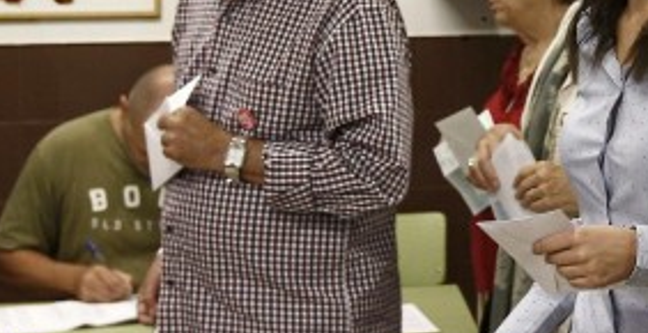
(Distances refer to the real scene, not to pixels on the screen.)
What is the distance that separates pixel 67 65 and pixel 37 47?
0.11 meters

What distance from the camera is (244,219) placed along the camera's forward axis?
3.19 meters

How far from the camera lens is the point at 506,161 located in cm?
273

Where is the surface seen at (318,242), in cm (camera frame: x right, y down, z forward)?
(-1, 14, 321)

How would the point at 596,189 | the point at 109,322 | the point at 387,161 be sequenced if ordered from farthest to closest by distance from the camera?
the point at 109,322, the point at 387,161, the point at 596,189

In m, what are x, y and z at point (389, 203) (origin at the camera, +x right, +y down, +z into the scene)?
(0.12, 0.07, 3.21)

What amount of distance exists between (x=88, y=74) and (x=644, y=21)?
3.05 metres

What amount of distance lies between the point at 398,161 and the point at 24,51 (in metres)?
2.26

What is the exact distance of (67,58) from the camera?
17.1ft

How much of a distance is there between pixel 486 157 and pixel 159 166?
66 centimetres

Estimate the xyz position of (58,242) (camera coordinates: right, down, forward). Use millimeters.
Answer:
(-694, 199, 4469)

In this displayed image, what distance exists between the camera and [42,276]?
4.35 m

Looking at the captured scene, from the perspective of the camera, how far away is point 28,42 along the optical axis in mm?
5176

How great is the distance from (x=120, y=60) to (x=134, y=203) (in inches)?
36.0

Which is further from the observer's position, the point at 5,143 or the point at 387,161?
the point at 5,143

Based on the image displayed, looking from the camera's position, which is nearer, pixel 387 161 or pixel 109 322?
pixel 387 161

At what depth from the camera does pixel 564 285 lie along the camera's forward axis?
2330 millimetres

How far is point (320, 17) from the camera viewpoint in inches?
125

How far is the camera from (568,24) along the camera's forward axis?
2735 mm

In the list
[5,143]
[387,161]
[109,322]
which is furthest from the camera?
[5,143]

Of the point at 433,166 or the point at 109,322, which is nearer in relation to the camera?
the point at 109,322

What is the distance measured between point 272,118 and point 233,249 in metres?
0.25

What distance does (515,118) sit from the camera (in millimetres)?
3959
